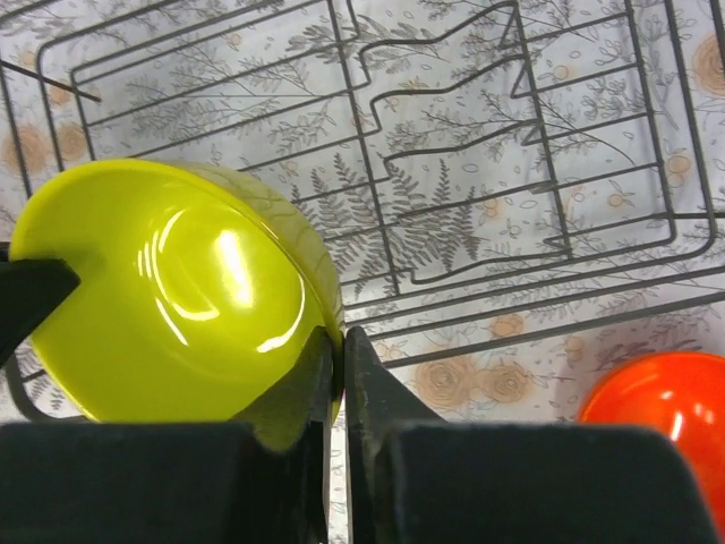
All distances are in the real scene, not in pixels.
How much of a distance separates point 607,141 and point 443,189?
10.8 cm

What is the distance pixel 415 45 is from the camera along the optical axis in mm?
332

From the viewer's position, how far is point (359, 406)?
0.086 meters

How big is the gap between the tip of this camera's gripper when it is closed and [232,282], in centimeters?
5.9

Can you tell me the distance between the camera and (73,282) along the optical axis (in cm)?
16.2

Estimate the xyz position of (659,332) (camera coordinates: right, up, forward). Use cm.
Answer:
(19.3, -3.9, 32.4)

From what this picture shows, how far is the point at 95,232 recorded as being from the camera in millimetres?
164

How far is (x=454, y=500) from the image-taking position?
0.030 m

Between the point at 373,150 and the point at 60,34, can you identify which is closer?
the point at 373,150

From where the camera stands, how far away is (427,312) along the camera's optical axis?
342 mm

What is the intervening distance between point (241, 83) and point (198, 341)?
0.227 metres

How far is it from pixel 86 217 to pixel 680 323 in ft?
1.123

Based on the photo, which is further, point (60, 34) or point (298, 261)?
point (60, 34)

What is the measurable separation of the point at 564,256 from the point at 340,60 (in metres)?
0.202

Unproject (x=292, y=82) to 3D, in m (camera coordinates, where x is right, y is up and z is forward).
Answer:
(-0.049, 0.133, 0.343)

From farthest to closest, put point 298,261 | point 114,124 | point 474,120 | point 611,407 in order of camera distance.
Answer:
point 114,124 → point 474,120 → point 611,407 → point 298,261

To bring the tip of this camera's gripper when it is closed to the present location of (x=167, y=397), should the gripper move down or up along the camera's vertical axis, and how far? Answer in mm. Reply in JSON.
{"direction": "down", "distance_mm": 27}

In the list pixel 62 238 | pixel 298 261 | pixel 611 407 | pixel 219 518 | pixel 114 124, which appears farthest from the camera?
pixel 114 124

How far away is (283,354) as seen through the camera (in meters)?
0.188

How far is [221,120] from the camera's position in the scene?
1.155 ft

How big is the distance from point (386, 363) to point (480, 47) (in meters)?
0.222

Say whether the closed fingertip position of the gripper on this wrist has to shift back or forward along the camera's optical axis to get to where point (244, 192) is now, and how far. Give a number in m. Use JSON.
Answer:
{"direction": "back", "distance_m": 0.023}

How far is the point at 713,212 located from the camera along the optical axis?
0.315 m

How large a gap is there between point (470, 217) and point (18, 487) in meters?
0.323

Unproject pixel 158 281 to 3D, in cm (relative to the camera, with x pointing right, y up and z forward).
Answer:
(-7.9, -0.4, 18.5)

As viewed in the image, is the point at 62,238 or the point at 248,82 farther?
the point at 248,82

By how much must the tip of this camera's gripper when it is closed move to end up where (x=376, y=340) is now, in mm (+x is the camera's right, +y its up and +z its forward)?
(17, -29, 199)
